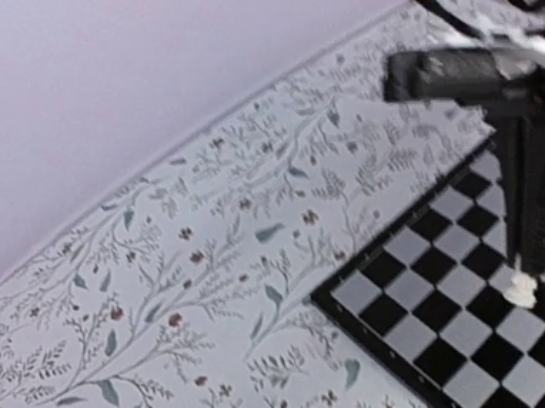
point column 365, row 337 or point column 231, row 270 in front	point column 365, row 337
camera range to point column 121, row 144 (centimeters)	62.4
range to point column 318, row 296 (centimeters)	41.8
